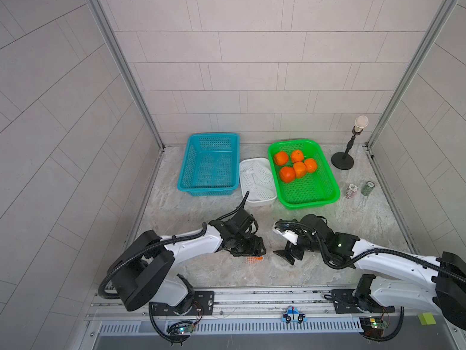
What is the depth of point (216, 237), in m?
0.59
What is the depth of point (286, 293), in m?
0.77
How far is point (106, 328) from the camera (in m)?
0.69
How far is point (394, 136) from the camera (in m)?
1.05
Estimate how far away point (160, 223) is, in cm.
92.6
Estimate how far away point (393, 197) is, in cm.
105.7
